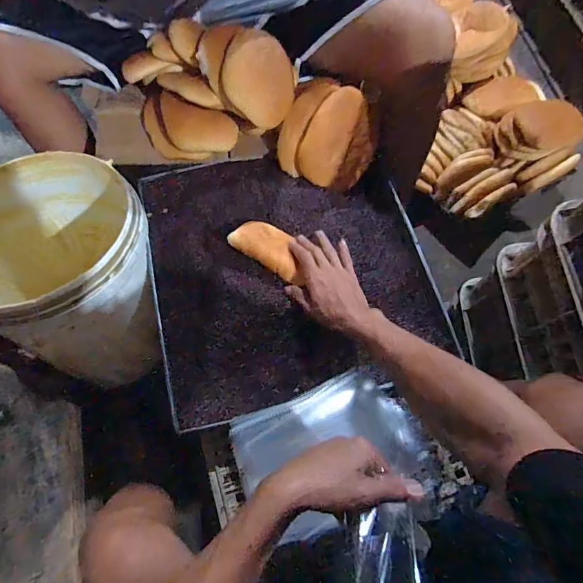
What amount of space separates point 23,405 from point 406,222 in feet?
2.161

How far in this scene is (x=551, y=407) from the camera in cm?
48.4

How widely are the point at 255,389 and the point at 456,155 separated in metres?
0.780

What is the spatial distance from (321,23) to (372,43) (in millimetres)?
103

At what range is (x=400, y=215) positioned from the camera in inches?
27.65

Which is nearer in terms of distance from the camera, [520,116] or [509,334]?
[509,334]

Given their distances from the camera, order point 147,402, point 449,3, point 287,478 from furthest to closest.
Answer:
point 449,3 > point 147,402 > point 287,478

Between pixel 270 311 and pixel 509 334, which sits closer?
pixel 270 311

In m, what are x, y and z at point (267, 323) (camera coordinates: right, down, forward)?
(-0.042, 0.052, 0.614)

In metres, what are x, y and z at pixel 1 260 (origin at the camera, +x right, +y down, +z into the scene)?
(-0.523, -0.055, 0.641)

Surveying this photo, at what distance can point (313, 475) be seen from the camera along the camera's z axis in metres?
0.360

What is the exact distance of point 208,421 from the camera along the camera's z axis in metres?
0.580

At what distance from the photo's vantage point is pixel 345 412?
1.882 feet

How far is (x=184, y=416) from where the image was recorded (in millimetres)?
572

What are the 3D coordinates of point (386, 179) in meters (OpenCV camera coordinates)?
(0.164, -0.199, 0.719)

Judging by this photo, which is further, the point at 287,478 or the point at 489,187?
the point at 489,187

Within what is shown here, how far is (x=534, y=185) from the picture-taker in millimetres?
1032

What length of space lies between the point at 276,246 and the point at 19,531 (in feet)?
1.686

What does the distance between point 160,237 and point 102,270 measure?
14.7 cm

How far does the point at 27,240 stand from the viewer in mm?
683

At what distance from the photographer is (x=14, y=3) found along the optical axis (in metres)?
0.589

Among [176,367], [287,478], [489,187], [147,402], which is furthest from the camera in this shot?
[489,187]

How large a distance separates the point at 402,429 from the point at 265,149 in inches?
20.35
